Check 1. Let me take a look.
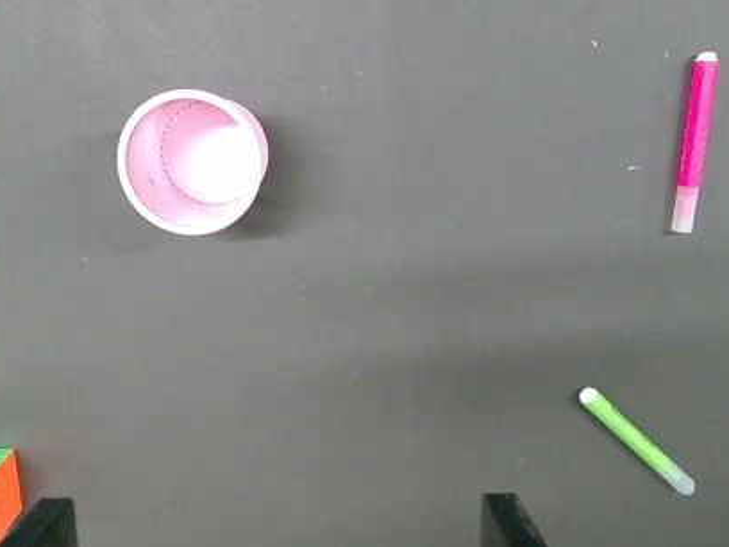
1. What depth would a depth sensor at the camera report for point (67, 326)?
~21.5 in
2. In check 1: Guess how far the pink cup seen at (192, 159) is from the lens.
~20.4 in
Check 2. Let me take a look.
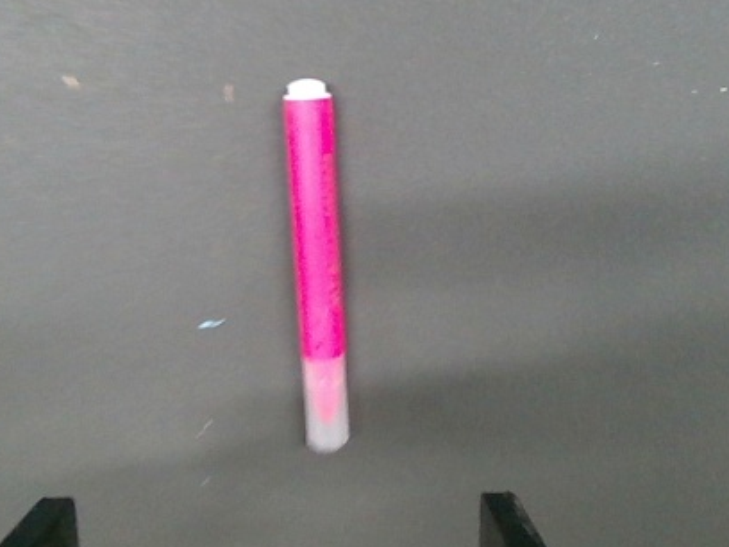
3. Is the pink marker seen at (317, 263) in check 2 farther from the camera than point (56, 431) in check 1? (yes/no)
no
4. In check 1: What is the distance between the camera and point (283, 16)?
~19.7 in
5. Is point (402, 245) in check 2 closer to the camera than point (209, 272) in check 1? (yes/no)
yes
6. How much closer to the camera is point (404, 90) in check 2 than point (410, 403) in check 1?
13.0 in
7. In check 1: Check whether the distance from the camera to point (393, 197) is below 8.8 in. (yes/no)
no
